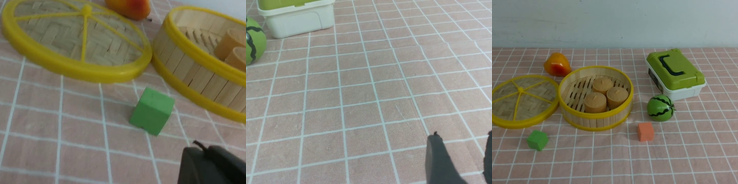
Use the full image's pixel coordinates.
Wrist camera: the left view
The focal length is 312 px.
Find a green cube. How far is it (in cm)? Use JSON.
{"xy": [151, 111], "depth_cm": 32.8}
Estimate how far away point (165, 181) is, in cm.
29.4
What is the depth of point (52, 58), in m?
0.373
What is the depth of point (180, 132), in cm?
36.0
